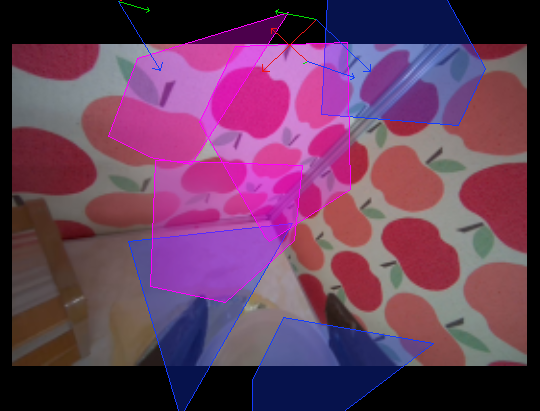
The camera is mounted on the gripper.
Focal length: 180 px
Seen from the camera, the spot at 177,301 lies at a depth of 0.44 m.
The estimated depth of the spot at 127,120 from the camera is 0.29 m.
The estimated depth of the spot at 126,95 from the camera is 0.26 m.
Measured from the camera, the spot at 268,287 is 0.61 m away.
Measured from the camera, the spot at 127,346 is 0.35 m away.
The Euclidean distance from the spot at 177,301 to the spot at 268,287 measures 0.29 m.
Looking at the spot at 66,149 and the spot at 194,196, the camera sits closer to the spot at 66,149.
